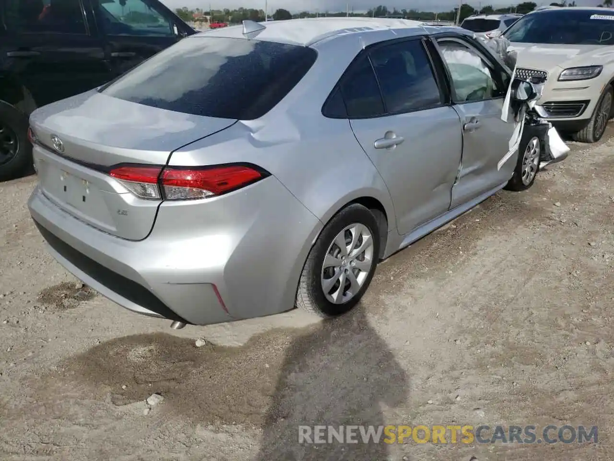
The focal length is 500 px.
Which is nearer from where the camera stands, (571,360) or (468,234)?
(571,360)

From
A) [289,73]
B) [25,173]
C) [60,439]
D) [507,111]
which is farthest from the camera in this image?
[25,173]

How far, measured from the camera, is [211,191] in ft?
7.12

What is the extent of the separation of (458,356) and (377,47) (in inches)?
72.9

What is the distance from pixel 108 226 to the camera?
2.36m

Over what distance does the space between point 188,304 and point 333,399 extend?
0.84m

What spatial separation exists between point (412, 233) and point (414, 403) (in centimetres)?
129

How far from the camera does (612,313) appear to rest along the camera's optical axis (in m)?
3.16

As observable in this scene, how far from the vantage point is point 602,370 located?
105 inches

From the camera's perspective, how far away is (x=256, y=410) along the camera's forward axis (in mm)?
2400

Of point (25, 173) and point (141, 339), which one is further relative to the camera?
point (25, 173)

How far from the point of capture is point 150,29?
5.81 m

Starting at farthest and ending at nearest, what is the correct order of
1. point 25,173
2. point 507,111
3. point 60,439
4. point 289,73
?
point 25,173 > point 507,111 > point 289,73 > point 60,439

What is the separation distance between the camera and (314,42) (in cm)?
283

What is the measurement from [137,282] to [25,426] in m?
0.83

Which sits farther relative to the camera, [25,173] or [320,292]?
[25,173]

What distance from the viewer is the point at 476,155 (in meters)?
3.80

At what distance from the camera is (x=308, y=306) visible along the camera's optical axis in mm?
2809

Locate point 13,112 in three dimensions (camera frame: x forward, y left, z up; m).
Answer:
(5.00, 2.91, 1.17)

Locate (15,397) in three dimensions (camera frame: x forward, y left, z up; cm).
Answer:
(245, 141, -81)

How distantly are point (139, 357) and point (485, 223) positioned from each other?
10.2ft

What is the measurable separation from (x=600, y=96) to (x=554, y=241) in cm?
358

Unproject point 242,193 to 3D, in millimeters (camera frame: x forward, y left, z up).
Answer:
(2223, 282, 162)
